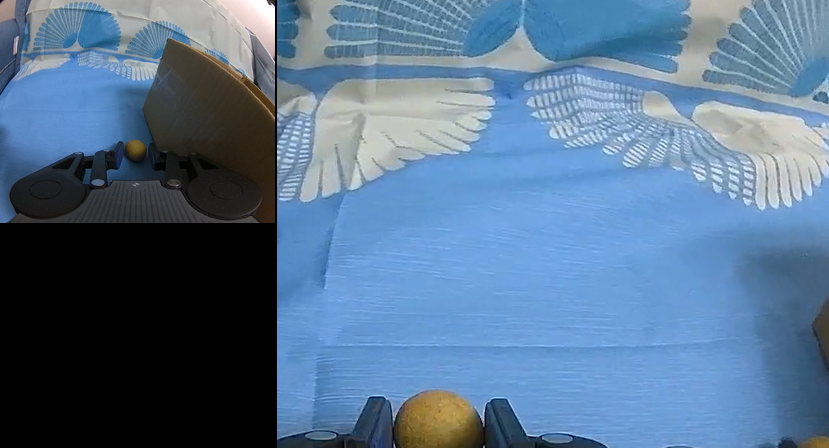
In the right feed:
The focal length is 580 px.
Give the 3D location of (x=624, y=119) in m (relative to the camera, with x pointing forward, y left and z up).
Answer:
(0.437, -0.057, 0.080)

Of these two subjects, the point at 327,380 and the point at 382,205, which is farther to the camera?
the point at 382,205

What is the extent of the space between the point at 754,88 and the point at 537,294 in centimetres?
31.5

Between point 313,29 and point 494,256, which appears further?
point 313,29

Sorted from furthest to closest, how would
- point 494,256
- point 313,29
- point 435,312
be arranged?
point 313,29
point 494,256
point 435,312

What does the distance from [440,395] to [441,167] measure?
23.6 cm

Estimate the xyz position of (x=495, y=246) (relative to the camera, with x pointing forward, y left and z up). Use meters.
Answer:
(0.308, 0.031, -0.012)

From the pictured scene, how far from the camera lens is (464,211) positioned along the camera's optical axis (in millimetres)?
324

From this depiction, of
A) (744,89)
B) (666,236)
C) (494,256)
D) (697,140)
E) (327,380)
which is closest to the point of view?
(327,380)

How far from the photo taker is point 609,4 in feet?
1.380

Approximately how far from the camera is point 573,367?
0.260m

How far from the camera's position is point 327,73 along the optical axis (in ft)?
1.293

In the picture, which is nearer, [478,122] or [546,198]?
[546,198]

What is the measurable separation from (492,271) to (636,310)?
0.077 meters

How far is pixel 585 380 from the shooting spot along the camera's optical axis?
25.7 cm

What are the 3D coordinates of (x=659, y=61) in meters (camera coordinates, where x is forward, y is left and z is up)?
(0.453, -0.090, 0.132)

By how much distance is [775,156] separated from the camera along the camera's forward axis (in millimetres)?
424

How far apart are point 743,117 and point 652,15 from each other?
0.381 ft

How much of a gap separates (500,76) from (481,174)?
0.118 meters

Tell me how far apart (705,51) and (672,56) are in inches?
1.17

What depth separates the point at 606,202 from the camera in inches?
13.97

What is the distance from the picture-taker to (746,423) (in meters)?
0.257

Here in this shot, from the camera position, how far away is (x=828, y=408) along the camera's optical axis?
0.274m
